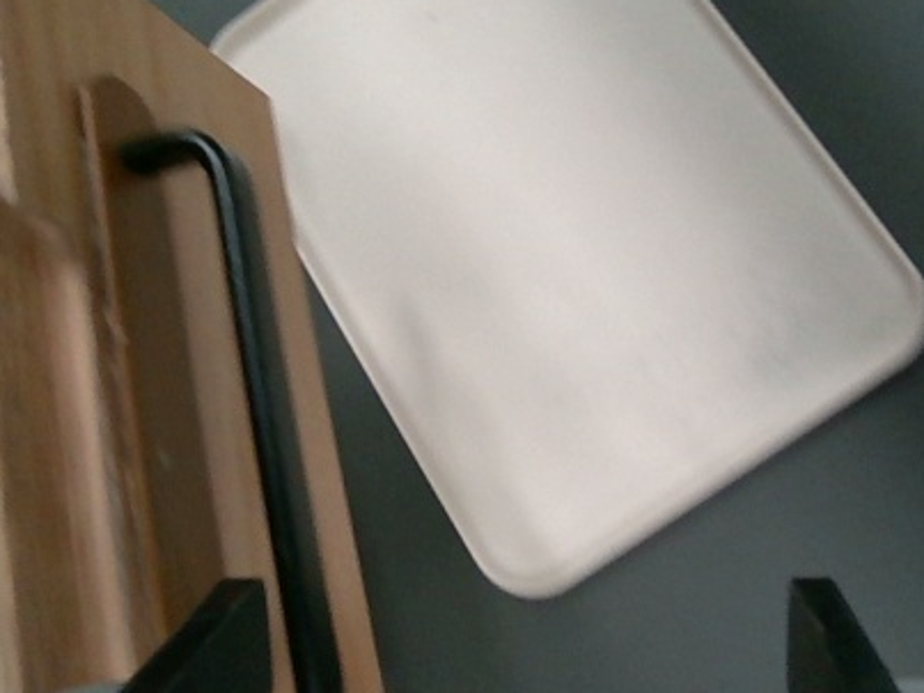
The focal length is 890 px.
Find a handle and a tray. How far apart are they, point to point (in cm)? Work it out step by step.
Handle: at (154, 152), depth ≈ 22.3 cm
Tray: at (606, 278), depth ≈ 48.8 cm
Difference in the image plane ≈ 12.7 cm
Depth difference = 48.8 - 22.3 = 26.5 cm
Distance = √(difference in the image plane² + depth difference²) = √(12.7² + 26.5²) = 29.4 cm
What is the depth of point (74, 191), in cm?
20.5
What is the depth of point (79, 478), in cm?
18.2
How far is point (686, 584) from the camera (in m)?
0.46
